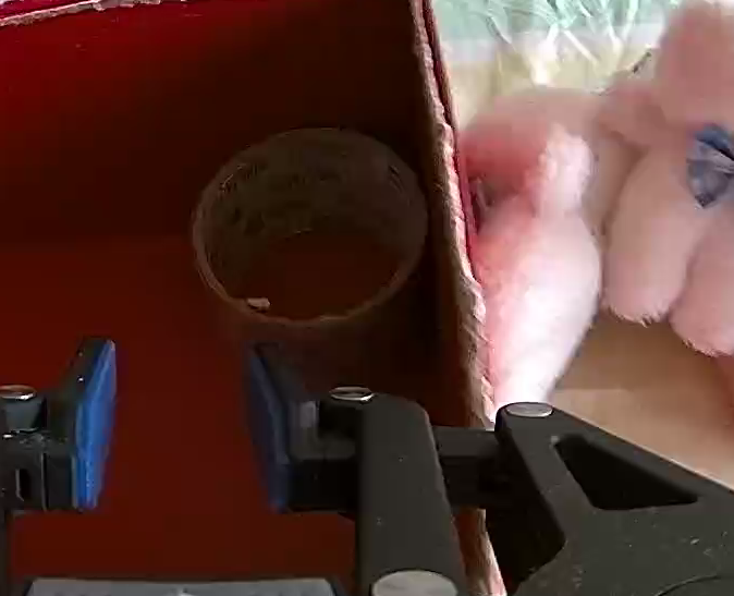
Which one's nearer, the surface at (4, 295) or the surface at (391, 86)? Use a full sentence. Weighing the surface at (4, 295) against the surface at (391, 86) for camera distance, the nearer is the surface at (391, 86).
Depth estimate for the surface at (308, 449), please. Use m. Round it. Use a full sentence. In camera coordinates, the surface at (308, 449) has a depth of 0.10 m.
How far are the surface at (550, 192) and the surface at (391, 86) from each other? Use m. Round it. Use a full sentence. Measured in 3D, the distance from the surface at (550, 192) to the surface at (391, 86) is 0.07 m.
